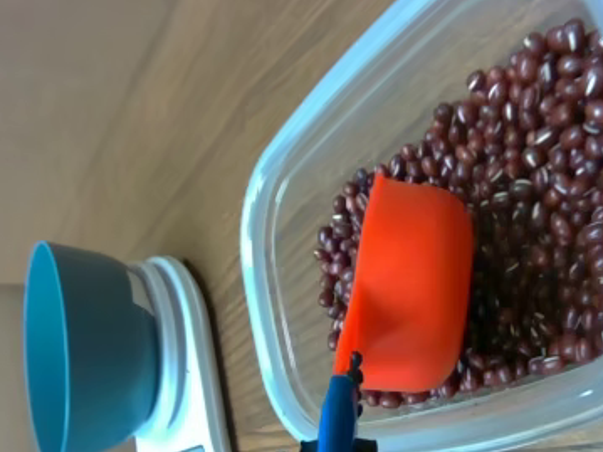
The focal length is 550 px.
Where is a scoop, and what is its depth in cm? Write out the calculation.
Pixel: (407, 315)
Edge pixels: (390, 390), (432, 187)
Size in the image = √((432 − 390)² + (390 − 187)²) = 207 px
Real size ≈ 5.8 cm
Depth = focal length × real size ÷ size in the image = 550 × 5.8 ÷ 207 = 15.4 cm
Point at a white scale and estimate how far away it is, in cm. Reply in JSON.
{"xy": [182, 437], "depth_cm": 40.3}
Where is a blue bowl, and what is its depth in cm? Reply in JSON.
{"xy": [89, 326], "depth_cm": 34.5}
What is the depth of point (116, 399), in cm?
36.2
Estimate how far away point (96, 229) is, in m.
0.673
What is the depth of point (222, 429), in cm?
38.1
